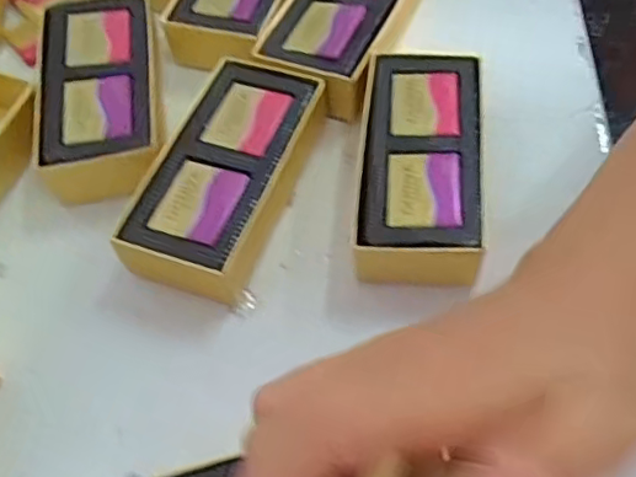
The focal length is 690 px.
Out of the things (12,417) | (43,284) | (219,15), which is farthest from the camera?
(219,15)

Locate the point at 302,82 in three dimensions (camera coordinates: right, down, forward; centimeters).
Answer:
(-0.8, -7.7, 34.2)

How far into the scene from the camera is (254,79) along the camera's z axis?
0.346m

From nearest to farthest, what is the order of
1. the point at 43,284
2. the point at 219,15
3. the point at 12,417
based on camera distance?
the point at 12,417 < the point at 43,284 < the point at 219,15

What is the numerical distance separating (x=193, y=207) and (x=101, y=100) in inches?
3.19

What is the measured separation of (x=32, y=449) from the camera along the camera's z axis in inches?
11.25

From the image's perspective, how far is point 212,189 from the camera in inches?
12.20

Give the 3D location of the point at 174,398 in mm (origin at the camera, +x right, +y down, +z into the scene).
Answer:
(-60, 67, 295)

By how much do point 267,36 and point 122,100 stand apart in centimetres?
8.0

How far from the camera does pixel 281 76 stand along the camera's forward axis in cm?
34.5

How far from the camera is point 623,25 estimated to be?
619 millimetres

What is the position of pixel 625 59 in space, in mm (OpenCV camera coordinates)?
(286, -167, 633)

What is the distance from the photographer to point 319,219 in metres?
0.334

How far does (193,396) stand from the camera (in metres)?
0.295

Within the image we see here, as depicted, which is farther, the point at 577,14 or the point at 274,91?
the point at 577,14

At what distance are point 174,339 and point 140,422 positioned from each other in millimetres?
37

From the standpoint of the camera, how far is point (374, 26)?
36.2cm

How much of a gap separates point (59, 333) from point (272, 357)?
0.311ft

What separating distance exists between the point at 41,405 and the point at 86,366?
0.023 m

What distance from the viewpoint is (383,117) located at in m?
0.324

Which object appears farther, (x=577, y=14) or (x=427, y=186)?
(x=577, y=14)

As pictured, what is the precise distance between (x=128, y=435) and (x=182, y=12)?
21.7 centimetres

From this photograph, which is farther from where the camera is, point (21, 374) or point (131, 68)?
point (131, 68)
